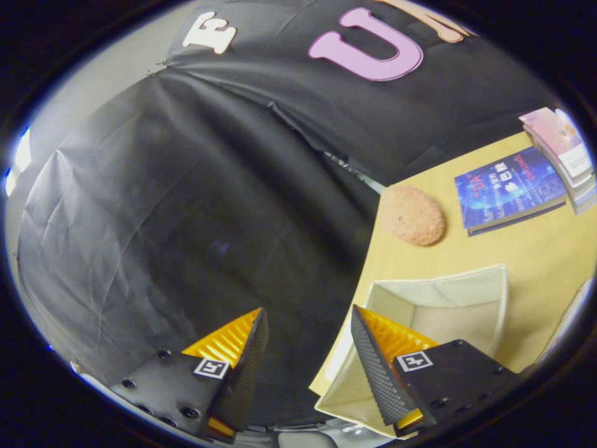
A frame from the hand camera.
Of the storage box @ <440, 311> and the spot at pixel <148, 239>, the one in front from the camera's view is the storage box @ <440, 311>.
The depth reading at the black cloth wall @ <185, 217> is 0.472 m.
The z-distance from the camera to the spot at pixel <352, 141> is 0.669 m.
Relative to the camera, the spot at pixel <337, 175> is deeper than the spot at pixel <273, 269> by 0.199 m.
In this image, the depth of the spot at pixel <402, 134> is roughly 0.565 m.
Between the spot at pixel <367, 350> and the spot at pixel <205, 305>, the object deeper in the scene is the spot at pixel <205, 305>.
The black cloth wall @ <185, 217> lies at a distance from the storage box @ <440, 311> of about 0.613 m.
